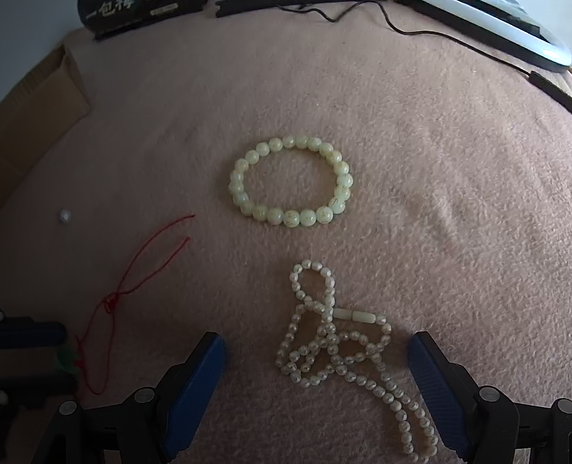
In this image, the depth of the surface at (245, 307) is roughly 12 cm.
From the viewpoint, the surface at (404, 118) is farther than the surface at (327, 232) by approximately 3 cm.
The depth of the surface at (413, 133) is 15 cm.
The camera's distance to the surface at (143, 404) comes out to 7 cm.
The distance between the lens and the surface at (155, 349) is 12 cm.
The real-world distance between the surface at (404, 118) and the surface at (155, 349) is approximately 19 cm.
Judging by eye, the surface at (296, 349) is 11 cm from the camera.
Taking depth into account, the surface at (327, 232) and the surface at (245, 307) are 5 cm apart.
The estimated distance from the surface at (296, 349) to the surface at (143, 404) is 6 cm.
